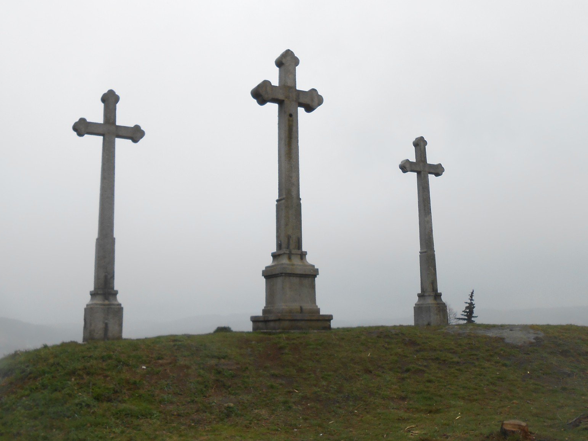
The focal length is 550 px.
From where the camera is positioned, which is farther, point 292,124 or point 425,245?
point 425,245

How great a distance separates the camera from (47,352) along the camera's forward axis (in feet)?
28.0

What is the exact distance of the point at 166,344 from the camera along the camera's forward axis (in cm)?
919

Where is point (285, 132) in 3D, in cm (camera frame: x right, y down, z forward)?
(-21, -199, 1229)

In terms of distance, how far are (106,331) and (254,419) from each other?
4814mm

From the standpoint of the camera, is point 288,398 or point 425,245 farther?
point 425,245

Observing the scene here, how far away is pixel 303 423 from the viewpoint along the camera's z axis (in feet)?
23.6

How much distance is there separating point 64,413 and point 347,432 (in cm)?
355

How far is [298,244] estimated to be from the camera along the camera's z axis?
38.9 feet

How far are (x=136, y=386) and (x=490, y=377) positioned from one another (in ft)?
18.2

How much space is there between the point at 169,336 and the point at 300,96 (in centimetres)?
616

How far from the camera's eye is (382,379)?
8739 millimetres

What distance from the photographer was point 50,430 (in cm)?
633

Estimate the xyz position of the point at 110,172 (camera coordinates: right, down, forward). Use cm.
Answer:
(-406, -106, 1180)

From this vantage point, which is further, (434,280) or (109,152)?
(434,280)

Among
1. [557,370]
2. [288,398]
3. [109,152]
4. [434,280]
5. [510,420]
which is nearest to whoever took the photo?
[510,420]

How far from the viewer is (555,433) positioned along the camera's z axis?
6084 millimetres

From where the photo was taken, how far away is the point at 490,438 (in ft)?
19.8

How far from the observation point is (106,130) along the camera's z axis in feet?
39.3

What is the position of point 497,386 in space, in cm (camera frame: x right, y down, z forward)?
(312, 256, 863)

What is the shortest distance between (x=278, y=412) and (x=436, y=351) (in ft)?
12.5

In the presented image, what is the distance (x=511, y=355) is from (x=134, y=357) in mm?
6566

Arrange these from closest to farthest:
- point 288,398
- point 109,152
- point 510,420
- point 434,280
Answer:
point 510,420
point 288,398
point 109,152
point 434,280
